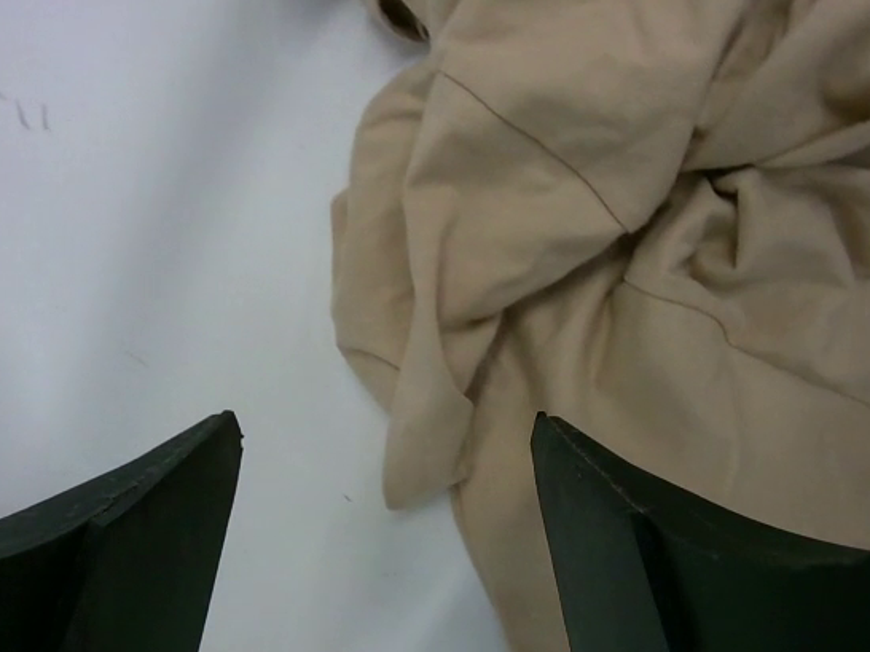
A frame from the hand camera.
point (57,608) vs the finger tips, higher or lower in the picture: lower
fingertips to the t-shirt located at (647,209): 11 centimetres
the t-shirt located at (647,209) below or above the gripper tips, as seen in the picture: above
